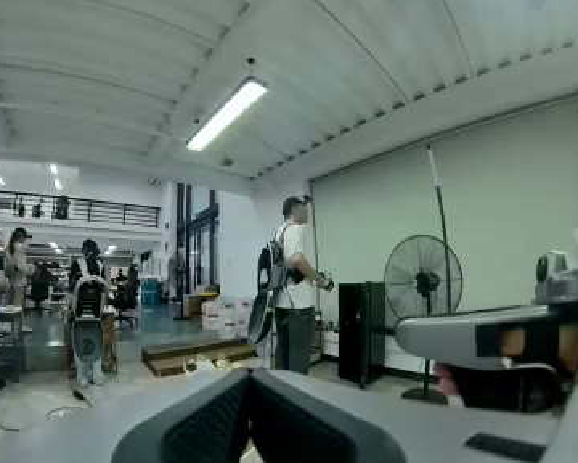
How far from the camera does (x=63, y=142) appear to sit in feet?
7.02

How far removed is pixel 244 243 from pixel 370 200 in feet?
7.83

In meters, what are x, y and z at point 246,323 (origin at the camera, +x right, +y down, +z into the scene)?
(-0.644, 1.465, 3.607)

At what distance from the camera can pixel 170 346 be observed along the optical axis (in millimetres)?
2704

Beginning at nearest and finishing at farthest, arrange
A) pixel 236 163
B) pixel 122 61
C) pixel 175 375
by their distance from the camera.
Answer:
1. pixel 122 61
2. pixel 175 375
3. pixel 236 163

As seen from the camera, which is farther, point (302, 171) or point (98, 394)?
point (302, 171)

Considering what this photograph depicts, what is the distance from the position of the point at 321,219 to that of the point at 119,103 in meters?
2.90

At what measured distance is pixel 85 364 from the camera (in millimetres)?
1684

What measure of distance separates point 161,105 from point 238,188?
7.081 ft

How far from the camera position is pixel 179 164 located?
10.894 ft

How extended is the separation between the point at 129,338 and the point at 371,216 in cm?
359.5

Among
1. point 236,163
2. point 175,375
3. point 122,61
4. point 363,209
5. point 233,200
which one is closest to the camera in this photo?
point 122,61

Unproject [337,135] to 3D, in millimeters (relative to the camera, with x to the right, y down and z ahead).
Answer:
(658, -1244, 3127)

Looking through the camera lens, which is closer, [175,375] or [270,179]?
[175,375]

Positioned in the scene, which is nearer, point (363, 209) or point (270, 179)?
point (363, 209)

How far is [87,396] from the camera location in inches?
55.54

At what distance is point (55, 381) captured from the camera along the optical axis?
1465mm

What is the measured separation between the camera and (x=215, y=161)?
350.9 centimetres

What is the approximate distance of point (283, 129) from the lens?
289.1 cm

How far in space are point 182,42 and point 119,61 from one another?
55.9cm

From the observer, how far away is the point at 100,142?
94.93 inches

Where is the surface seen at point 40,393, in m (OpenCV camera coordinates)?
(-2.211, 1.481, 1.202)

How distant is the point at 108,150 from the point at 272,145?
221.5 cm
